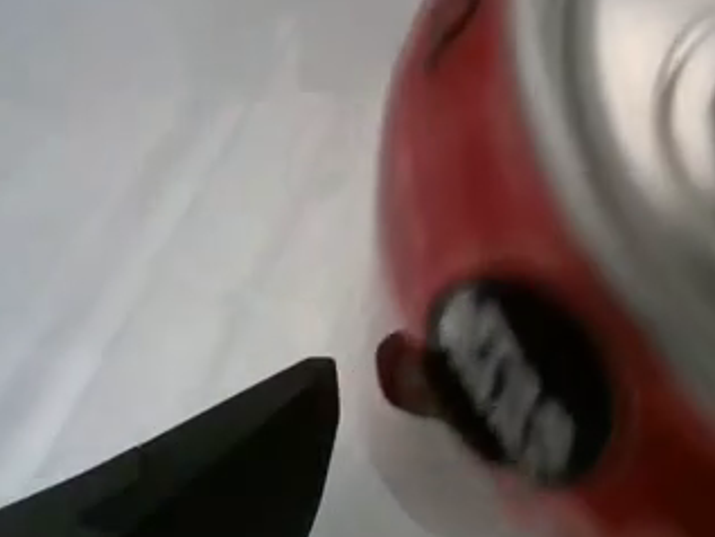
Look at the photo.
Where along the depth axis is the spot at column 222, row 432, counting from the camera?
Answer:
8.4 cm
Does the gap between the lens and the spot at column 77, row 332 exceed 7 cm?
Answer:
yes
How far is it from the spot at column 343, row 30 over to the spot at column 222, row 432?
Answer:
12.2 cm
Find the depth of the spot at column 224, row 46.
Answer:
17.7 cm
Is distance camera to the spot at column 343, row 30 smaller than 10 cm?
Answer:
no
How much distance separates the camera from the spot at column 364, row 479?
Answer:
14.7 cm
